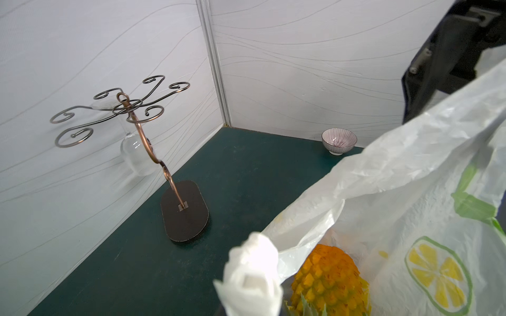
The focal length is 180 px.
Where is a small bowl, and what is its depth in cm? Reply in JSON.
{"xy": [338, 141], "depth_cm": 64.0}
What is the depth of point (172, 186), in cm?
48.1
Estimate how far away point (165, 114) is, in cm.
61.5
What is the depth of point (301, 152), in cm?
66.9
